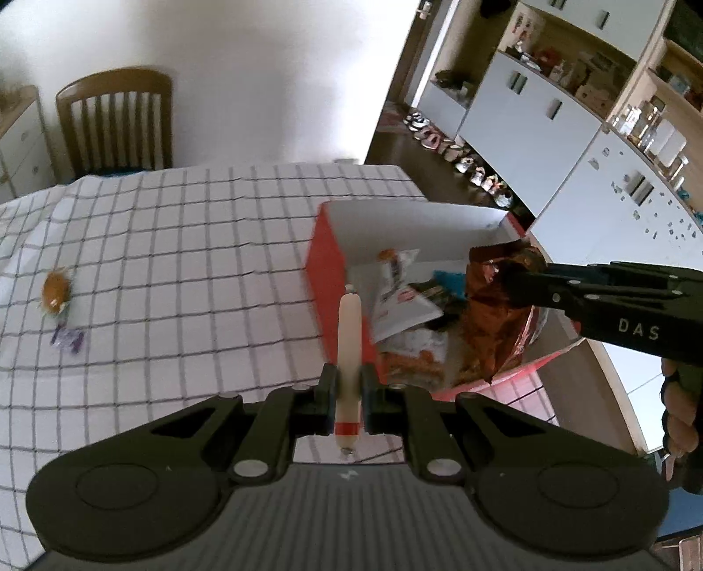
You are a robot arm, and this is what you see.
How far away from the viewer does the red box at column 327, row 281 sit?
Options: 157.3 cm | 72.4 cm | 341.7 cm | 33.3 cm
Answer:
33.3 cm
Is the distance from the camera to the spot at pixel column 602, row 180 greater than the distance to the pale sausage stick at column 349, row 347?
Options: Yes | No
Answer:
Yes
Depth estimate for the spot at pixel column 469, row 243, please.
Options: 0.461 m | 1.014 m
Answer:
0.461 m
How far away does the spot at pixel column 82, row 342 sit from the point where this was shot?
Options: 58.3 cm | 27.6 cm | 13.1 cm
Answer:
27.6 cm
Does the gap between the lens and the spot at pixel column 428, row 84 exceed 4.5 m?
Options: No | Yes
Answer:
No
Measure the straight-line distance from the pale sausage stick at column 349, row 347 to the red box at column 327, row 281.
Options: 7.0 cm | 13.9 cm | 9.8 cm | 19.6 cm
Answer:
19.6 cm
